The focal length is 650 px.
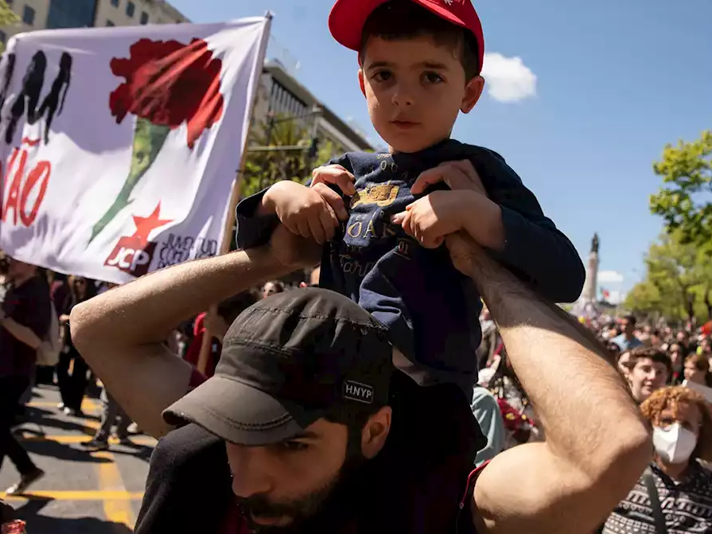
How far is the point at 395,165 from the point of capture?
1370 millimetres

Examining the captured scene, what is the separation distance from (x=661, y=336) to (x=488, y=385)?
19.5 metres

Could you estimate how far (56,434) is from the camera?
25.5ft

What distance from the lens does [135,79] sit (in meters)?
4.49

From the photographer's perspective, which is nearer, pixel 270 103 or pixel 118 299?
pixel 118 299

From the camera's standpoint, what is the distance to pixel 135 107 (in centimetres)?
442

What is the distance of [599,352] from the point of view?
3.29 ft

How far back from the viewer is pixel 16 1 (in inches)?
1538

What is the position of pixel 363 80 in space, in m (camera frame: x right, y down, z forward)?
(0.02, -0.41, 1.43)

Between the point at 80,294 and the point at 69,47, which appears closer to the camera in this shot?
the point at 69,47

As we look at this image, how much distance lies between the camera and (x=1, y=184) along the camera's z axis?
4616 mm

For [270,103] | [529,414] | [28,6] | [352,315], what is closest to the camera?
[352,315]

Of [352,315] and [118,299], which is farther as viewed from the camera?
[118,299]

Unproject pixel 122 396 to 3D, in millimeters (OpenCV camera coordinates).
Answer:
(-502, 279, 1423)

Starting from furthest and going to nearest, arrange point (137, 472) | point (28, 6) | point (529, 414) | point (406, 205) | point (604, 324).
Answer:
point (28, 6) > point (604, 324) > point (137, 472) > point (529, 414) > point (406, 205)

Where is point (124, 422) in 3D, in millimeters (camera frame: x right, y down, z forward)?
(-2719, 1837, 7791)

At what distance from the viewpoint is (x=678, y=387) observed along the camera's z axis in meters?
3.84

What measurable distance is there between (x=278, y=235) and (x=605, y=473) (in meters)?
0.83

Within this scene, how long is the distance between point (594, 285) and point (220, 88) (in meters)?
43.8

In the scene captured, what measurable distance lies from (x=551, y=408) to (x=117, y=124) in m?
4.11

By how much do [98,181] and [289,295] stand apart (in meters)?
3.62

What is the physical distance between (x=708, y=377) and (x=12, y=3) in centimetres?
4310

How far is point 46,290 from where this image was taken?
223 inches
